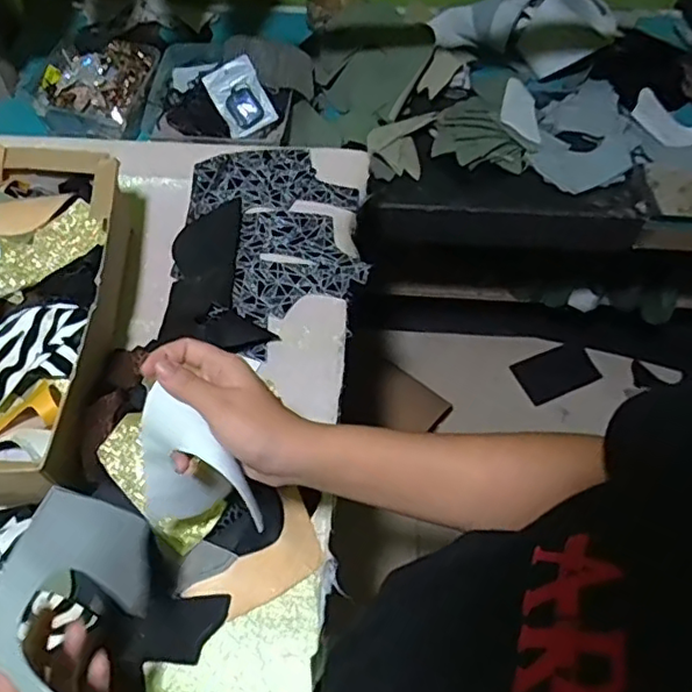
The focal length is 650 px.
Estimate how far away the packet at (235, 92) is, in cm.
87.9
